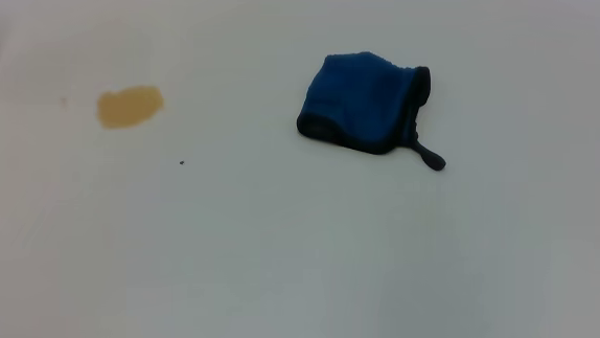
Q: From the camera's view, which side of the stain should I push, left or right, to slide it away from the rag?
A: Right
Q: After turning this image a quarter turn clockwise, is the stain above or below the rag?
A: Above
